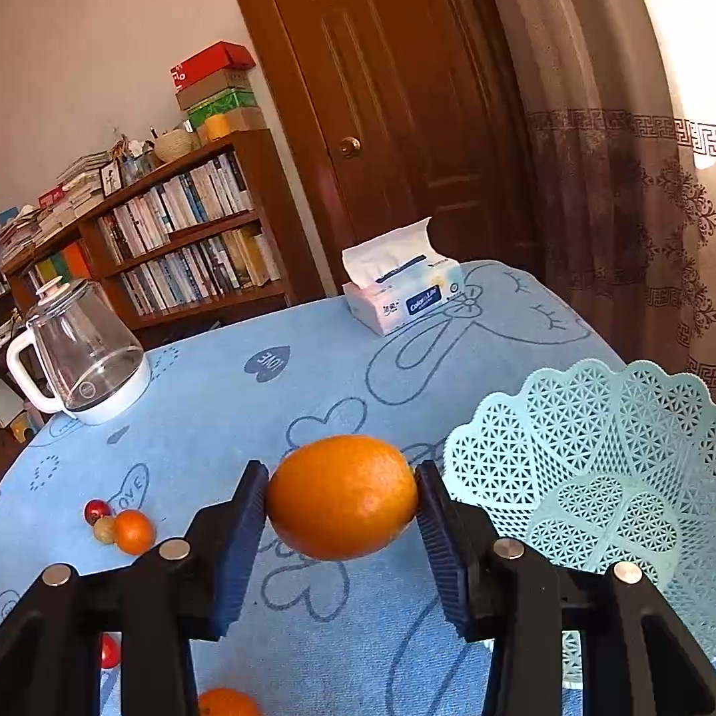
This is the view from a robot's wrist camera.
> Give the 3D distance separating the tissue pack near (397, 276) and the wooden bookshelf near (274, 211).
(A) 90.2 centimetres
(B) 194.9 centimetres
A
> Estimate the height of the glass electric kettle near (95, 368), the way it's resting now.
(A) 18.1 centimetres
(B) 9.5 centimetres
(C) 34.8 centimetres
A
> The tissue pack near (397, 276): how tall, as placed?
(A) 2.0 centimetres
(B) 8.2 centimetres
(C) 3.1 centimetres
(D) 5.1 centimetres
B
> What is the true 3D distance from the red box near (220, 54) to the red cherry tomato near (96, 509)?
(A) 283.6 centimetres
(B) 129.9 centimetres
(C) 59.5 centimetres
B
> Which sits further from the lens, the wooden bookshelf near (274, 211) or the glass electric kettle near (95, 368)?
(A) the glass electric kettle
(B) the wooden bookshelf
B
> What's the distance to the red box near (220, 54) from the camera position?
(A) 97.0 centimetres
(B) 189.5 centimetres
A
